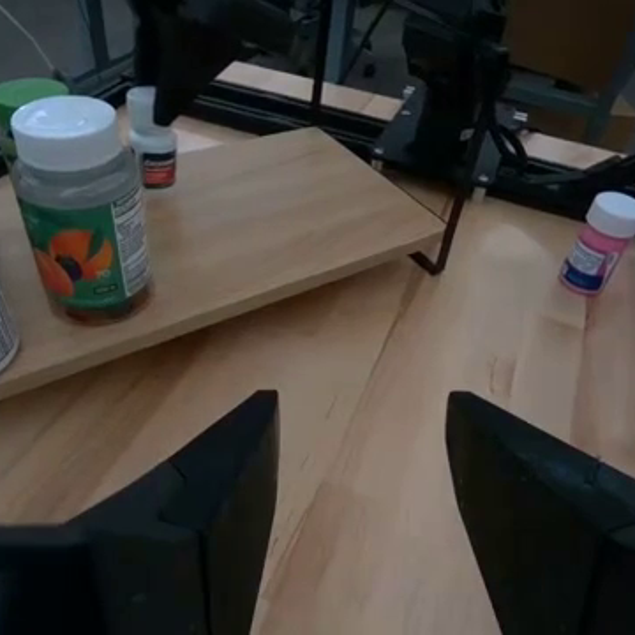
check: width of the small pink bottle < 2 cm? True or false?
false
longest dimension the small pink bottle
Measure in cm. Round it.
8 cm
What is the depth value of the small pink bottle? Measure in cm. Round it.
43 cm
